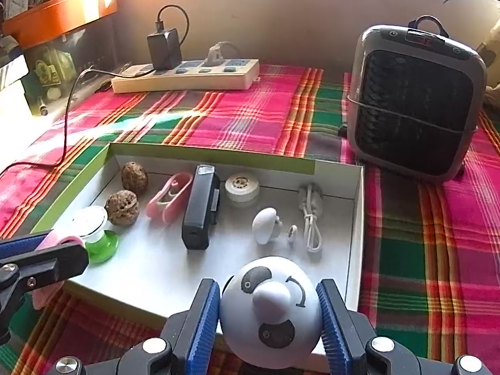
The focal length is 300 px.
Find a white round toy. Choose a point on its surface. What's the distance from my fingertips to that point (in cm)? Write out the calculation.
Where the fingertips would meet: pixel (266, 295), depth ≈ 12.9 cm
White round toy: pixel (270, 310), depth ≈ 10.1 cm
Ahead = object depth - fingertip depth = 10.1 - 12.9 = -2.8 cm
Right of the fingertips ≈ 0.1 cm
Down from the fingertips ≈ -0.2 cm
Straight-line distance = sqrt(ahead^2 + right^2 + down^2) = sqrt((-2.8)^2 + 0.1^2 + (-0.2)^2) = 2.8 cm
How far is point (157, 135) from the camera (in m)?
0.336
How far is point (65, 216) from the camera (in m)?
0.224
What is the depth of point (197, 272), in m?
0.205
